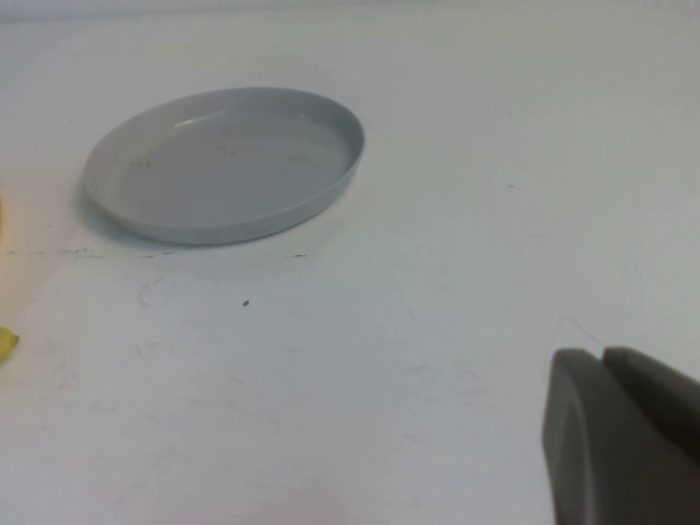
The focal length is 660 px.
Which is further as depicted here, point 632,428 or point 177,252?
point 177,252

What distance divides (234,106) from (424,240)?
0.699 ft

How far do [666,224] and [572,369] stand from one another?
308mm

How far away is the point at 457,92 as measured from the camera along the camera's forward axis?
53.2 centimetres

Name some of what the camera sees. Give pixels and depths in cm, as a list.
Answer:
- grey plate (223, 165): 45.2 cm

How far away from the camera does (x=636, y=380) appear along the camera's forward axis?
0.102 meters

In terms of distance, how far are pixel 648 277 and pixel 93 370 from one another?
10.95 inches

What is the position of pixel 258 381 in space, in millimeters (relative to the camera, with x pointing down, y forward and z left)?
(47, 301, 41)

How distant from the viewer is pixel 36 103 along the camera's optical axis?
1.855ft

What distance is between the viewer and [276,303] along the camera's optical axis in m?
0.343

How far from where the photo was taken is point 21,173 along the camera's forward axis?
0.469 meters

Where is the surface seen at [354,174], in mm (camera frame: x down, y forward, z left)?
(-65, 423, -4)

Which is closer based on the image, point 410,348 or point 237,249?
point 410,348

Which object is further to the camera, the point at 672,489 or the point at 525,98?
the point at 525,98

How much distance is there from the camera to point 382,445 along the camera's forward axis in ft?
0.887

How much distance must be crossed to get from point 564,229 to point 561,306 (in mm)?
69

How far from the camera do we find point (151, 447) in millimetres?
277

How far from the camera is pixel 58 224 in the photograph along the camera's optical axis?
16.28 inches
